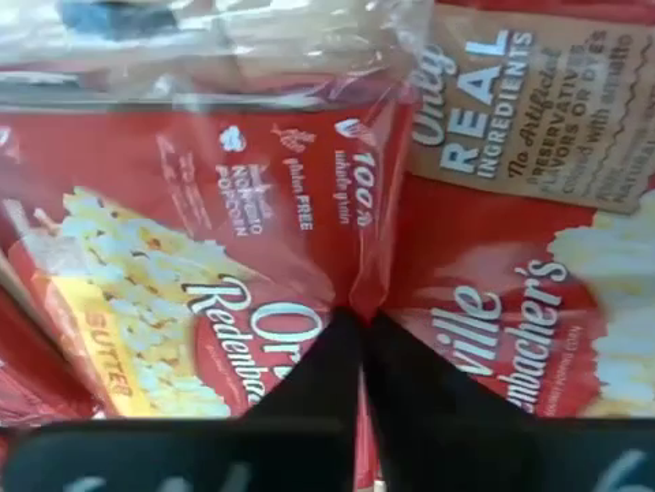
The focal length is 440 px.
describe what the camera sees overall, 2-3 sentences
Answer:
Close-up of red Orville Redenbacher's popcorn packages lying side by side, with the printing tilted sideways. Shiny clear plastic covers the left one, which has a yellow butter label. Blurry dark gripper parts fill the bottom of the frame.
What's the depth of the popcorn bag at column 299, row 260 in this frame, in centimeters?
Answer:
10.2 cm.
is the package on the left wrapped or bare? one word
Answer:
Wrapped
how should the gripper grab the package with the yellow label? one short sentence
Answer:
Pinch it gently by an edge, firm enough not to slip but without crushing it.
